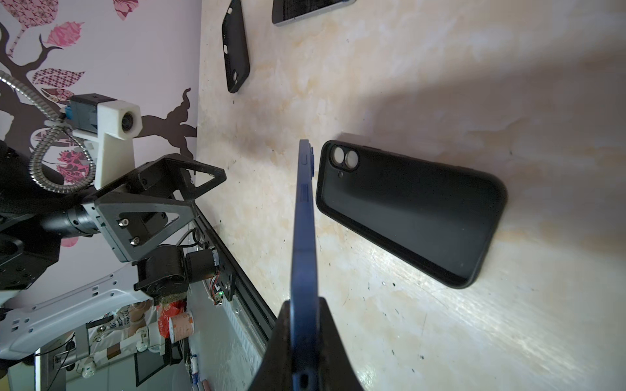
**The phone at pixel (x=304, y=237) or the case at pixel (x=406, y=209): which one is nearer the camera?
A: the phone
B: the case**
A

**Is it more than 6.7 centimetres from the camera to the spot at (x=533, y=165)?
A: No
B: Yes**
B

**Given 9.3 centimetres, is the spot at (x=529, y=368) nearer the camera than that?
A: No
B: Yes**
A

**which of the spot at (x=402, y=250) and the spot at (x=210, y=288) does the camera see from farther away
A: the spot at (x=402, y=250)
B: the spot at (x=210, y=288)**
B

**How far is the spot at (x=539, y=16) from me, looking through this camera?
A: 6 centimetres
B: 24 centimetres
C: 12 centimetres**
C

**dist the spot at (x=431, y=102) to the case at pixel (x=406, y=209)?
A: 22 centimetres
B: 15 centimetres
C: 11 centimetres
D: 8 centimetres**
D

**What's the distance from my viewpoint to the spot at (x=431, y=102)?
A: 16 centimetres
B: 23 centimetres
C: 33 centimetres
D: 48 centimetres**
A

